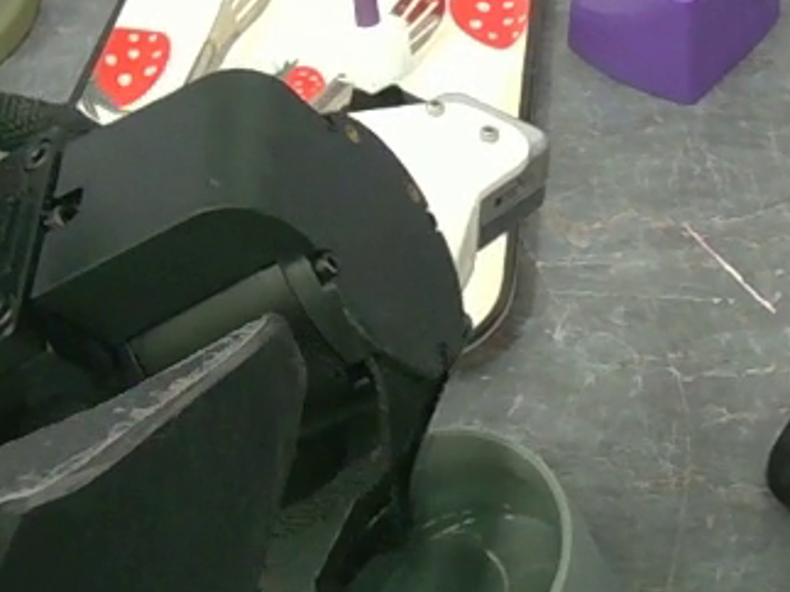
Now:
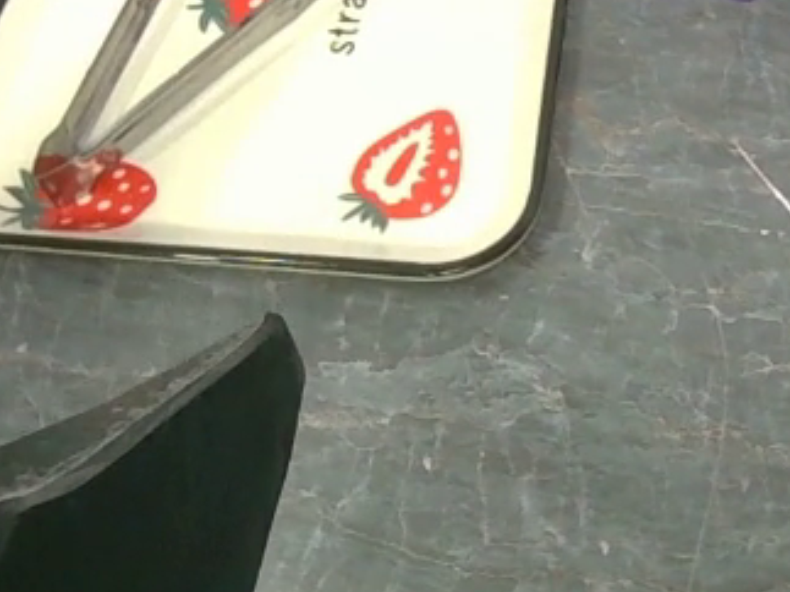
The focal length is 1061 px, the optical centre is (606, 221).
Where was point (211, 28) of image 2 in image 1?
hidden
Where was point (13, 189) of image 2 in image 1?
hidden
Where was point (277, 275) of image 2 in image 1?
hidden
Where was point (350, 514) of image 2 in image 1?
hidden
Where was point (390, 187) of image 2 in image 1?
hidden
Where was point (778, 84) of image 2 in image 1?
[723, 172]
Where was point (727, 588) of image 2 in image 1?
out of view
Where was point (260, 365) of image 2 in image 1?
on the gripper
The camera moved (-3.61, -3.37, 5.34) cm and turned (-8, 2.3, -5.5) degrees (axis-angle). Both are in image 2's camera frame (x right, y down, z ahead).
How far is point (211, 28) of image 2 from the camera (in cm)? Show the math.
Match in image 1: hidden, so can't triangulate
Estimated depth ≈ 50.1 cm
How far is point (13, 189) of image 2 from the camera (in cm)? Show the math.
Match in image 1: hidden, so can't triangulate
Estimated depth ≈ 44.8 cm
